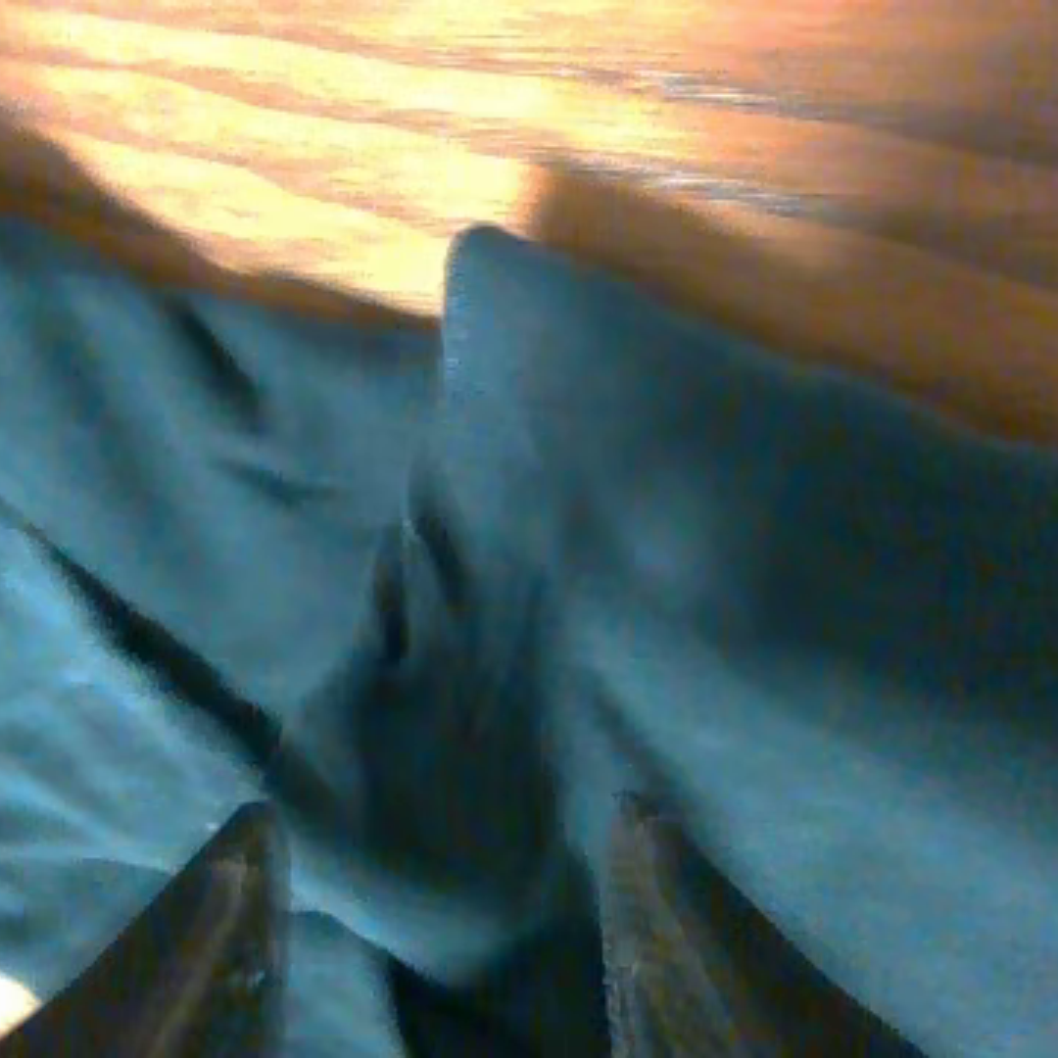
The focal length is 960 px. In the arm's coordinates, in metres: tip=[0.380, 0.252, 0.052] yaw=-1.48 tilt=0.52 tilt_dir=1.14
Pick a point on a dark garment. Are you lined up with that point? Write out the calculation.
Dark garment: at (430, 586)
Going straight down, the gripper lands at: (585, 717)
Gap right in the picture ~ -0.026 m
Gap up in the picture ~ 0.015 m
Picture right, in the arm's axes = (cos(yaw), sin(yaw)) = (cos(-1.48), sin(-1.48)) = (0.091, -0.996)
Picture up, in the arm's axes = (-sin(yaw), cos(yaw)) = (0.996, 0.091)
Move = gap right * picture right + gap up * picture up = -0.026 * (0.091, -0.996) + 0.015 * (0.996, 0.091) = (0.013, 0.027) m
New position = tip + move = (0.380, 0.252) + (0.013, 0.027) = (0.393, 0.279) m
Length of the move = sqrt(0.013**2 + 0.027**2) = 0.030 m
Lined up (within 0.02 m)? 0.030 >= 0.02, so no
